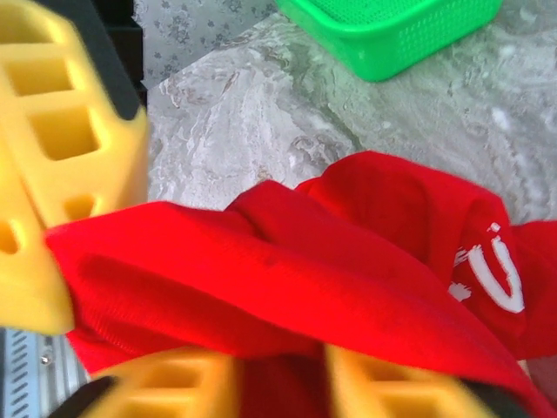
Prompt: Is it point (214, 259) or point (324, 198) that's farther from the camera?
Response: Point (324, 198) sits farther back.

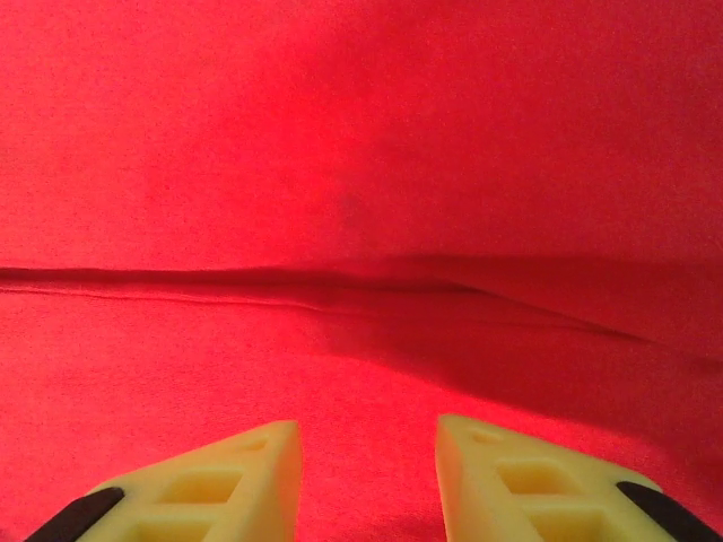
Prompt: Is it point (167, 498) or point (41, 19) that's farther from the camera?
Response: Point (41, 19) sits farther back.

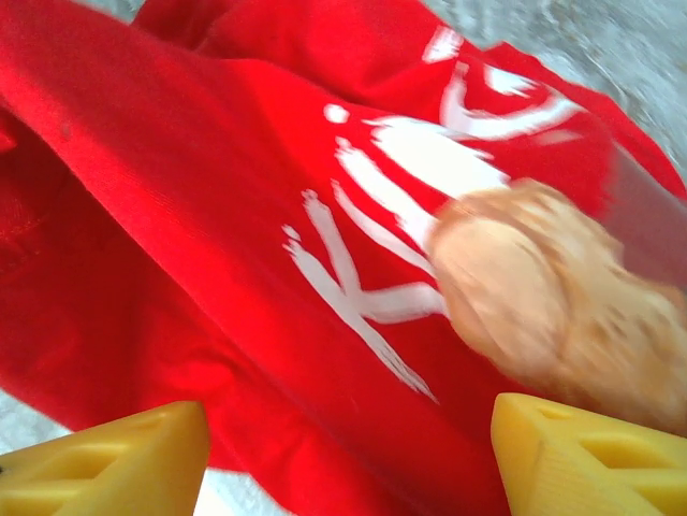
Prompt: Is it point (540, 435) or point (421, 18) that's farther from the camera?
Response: Point (421, 18) sits farther back.

